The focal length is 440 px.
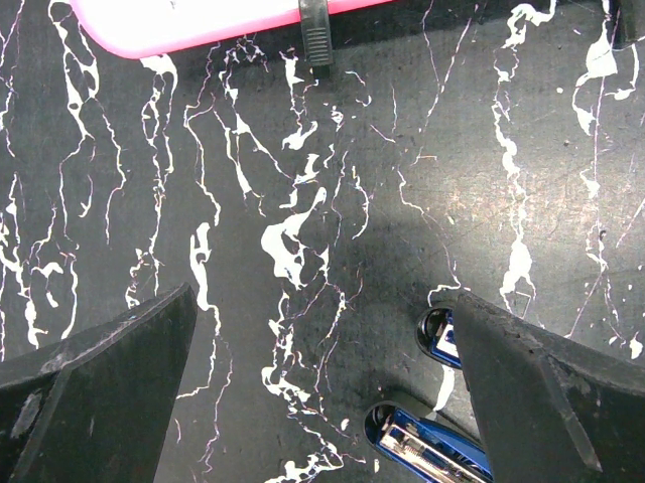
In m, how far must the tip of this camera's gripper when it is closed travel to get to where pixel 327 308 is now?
0.098

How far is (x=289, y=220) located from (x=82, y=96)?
0.159 metres

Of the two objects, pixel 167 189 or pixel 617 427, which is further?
pixel 167 189

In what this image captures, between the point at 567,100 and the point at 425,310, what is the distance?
128mm

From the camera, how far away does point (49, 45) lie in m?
0.281

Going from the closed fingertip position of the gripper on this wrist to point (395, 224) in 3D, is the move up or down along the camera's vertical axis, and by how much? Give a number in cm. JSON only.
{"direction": "up", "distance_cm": 2.8}

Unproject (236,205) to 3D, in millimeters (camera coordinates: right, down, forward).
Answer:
(-50, -21, 256)

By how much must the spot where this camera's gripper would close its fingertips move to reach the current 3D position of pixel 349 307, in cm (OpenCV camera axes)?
(1.6, 1.8, 9.3)

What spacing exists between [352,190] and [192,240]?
10.1 cm

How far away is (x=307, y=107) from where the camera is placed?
245 millimetres

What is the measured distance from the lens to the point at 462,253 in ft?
0.748

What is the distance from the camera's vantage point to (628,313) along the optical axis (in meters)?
0.211

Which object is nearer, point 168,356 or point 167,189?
point 168,356

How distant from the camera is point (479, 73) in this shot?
0.224 meters

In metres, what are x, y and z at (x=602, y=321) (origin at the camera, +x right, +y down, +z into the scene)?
(0.140, 0.040, 0.214)

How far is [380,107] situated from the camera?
236mm

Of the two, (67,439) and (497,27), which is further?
(497,27)

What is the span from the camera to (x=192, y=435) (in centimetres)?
26.6

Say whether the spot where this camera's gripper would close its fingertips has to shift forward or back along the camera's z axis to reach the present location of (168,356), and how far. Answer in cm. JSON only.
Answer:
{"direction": "back", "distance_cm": 2.3}

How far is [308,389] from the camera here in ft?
0.816

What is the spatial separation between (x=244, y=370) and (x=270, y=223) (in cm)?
8.8

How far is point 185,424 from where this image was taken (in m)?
0.267

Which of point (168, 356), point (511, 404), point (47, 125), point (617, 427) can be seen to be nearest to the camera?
point (617, 427)

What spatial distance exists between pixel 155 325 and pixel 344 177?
0.148 metres

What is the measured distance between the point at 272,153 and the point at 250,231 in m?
0.047

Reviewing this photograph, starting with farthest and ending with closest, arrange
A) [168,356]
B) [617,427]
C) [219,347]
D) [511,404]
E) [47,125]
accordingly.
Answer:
1. [47,125]
2. [219,347]
3. [168,356]
4. [511,404]
5. [617,427]

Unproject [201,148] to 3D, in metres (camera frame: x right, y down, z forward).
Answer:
(-0.072, -0.055, 0.260)
